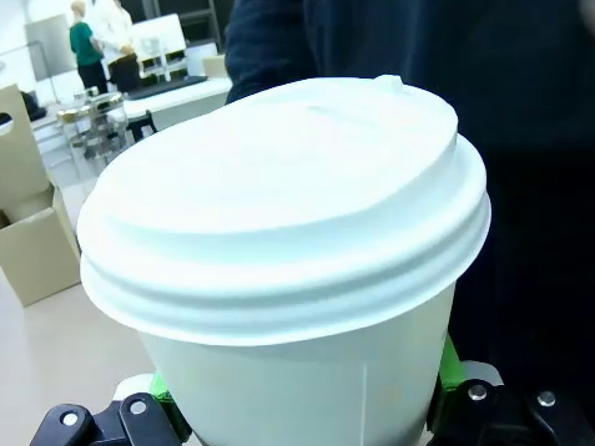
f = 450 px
Q1. From where the camera sits, does point [270, 322] lie nearer than point [120, 57]? Reply YES or NO.
A1. YES

Q2. Of point [157, 305] and the carrier at pixel [31, 257], which sits deeper in the scene?
A2. carrier at pixel [31, 257]

Q3. i need the depth for point [381, 289]
(Unit: mm)
A3. 65

Q4. Depth to point [316, 424], please. (Unit: mm)
A4. 82

Q5. What's the depth to point [6, 131], in mm?
A5. 434

